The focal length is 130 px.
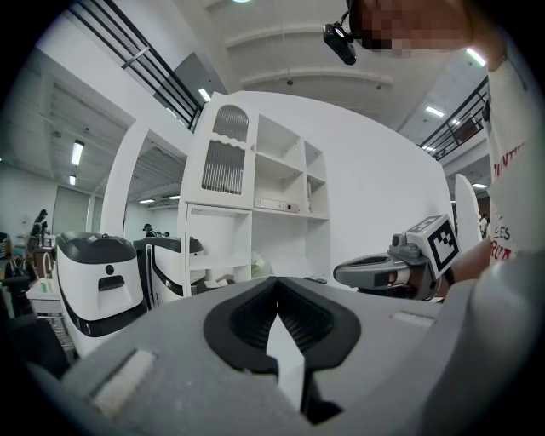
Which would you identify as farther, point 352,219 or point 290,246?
point 290,246

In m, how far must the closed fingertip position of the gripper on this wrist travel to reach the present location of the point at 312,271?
1.114

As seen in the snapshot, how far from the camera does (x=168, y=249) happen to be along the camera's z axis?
0.886 metres

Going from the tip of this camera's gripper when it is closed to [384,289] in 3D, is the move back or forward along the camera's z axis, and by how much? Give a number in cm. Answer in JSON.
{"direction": "forward", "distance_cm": 2.1}

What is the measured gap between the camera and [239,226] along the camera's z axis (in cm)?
67.0

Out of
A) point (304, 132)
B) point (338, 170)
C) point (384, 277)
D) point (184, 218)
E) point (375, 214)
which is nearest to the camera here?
point (384, 277)

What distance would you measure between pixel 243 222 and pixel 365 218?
102.2 cm

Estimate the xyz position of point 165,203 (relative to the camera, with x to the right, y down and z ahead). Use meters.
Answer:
(-4.456, -0.498, 4.348)

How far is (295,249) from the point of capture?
1.178 meters

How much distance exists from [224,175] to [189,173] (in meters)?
0.148

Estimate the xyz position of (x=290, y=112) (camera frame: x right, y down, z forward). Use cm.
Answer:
(22.2, -139.2, 146.9)

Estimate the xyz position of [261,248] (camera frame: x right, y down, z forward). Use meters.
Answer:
(-0.106, 0.279, 1.062)

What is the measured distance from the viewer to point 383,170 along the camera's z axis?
1.091 m

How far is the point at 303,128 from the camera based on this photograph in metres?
1.360

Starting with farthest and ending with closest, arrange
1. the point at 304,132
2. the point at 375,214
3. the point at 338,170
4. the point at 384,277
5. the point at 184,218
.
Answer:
the point at 304,132 > the point at 338,170 > the point at 375,214 > the point at 184,218 > the point at 384,277

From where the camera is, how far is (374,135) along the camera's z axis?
121.4 centimetres

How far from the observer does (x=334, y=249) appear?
38.01 inches

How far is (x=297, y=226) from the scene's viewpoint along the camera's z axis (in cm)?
121.3

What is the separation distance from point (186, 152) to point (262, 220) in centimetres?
181.0

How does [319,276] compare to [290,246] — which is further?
[290,246]

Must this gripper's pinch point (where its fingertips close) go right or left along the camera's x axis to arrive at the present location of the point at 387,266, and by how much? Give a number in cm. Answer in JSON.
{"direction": "right", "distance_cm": 15.4}

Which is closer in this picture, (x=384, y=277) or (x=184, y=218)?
(x=384, y=277)

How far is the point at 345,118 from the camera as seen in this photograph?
1.331 m

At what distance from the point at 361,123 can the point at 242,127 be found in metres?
1.660

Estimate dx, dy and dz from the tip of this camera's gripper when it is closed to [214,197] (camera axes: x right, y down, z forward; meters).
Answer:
(-0.256, -0.128, 0.389)

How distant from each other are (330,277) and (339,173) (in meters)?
0.946

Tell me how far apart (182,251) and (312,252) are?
994 millimetres
